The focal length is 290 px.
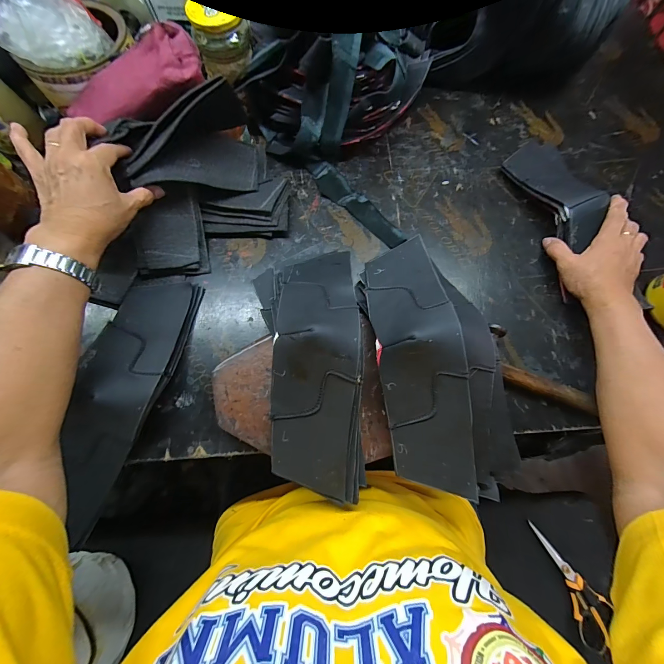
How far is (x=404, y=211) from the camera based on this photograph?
43.6cm

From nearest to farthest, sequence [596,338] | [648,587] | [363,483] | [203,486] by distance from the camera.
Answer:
[648,587] < [363,483] < [596,338] < [203,486]

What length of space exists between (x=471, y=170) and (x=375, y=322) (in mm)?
340

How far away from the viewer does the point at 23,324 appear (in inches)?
9.04

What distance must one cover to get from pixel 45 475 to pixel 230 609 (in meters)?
0.17

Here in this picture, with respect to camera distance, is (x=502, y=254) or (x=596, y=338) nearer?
(x=596, y=338)

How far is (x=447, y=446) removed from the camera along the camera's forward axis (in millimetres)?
289

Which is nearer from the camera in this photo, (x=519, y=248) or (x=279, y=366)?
(x=279, y=366)

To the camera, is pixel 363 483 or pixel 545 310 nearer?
pixel 363 483

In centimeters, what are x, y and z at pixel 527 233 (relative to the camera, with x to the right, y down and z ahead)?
(29.5, -14.8, 42.9)

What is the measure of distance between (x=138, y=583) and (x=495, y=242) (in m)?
0.76

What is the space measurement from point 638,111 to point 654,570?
699 mm

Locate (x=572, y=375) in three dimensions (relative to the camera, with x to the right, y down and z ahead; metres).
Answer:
(0.309, 0.056, 0.367)

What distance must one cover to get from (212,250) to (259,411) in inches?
9.42

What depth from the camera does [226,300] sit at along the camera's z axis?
0.39 metres

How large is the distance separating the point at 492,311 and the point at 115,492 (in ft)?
4.14

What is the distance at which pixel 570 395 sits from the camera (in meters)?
0.34

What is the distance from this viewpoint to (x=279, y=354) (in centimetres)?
28.3

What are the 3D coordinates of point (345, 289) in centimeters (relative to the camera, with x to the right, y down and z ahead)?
(1.6, -4.8, 32.0)

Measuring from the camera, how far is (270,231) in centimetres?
40.6

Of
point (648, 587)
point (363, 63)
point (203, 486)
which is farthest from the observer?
point (203, 486)

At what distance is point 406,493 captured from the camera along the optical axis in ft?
1.28

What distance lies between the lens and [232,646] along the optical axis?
173mm
